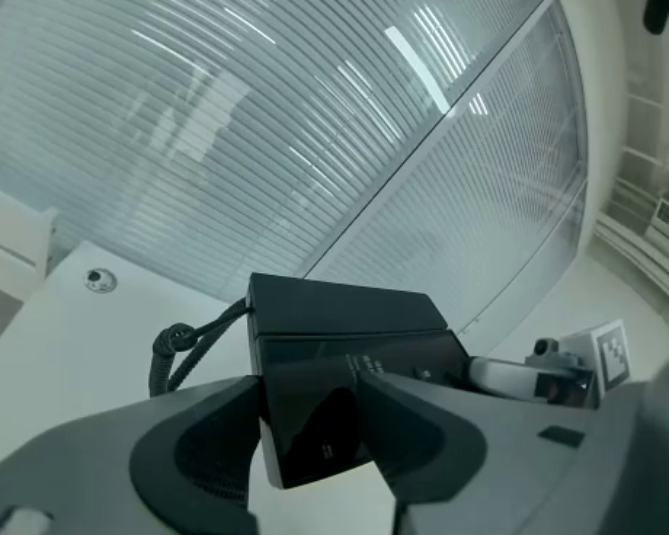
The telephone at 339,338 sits 11.3 centimetres from the camera.
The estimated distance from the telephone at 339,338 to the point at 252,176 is 42.9 centimetres.
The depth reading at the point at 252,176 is 42.7 centimetres.
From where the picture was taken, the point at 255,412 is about 8.1 centimetres away.
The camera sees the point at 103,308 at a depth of 26.1 centimetres.
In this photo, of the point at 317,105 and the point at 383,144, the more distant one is the point at 383,144.
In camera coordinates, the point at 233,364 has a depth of 40.7 centimetres.
